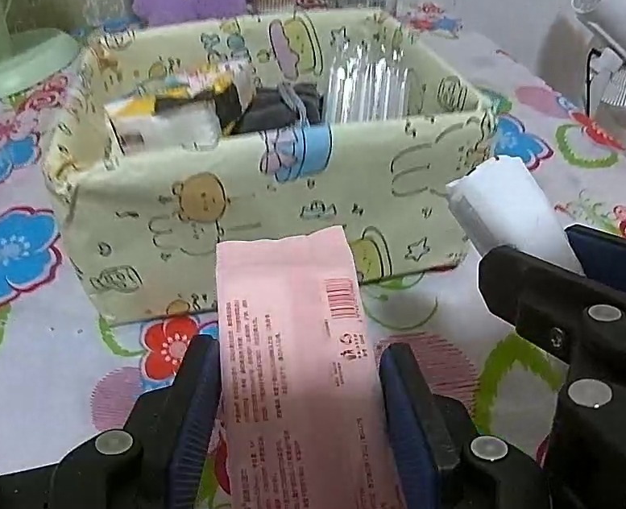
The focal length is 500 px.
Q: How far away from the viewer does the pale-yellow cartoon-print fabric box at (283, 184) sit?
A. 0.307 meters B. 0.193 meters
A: B
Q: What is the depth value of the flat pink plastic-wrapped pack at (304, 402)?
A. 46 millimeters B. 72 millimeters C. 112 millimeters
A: C
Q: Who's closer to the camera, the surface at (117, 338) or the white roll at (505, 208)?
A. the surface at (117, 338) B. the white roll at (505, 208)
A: B
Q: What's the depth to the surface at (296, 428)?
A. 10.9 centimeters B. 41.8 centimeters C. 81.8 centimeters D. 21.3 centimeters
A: A
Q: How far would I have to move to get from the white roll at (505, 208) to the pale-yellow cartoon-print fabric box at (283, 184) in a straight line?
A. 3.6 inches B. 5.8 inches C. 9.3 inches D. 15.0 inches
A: A
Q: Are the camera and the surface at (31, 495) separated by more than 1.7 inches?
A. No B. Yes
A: B
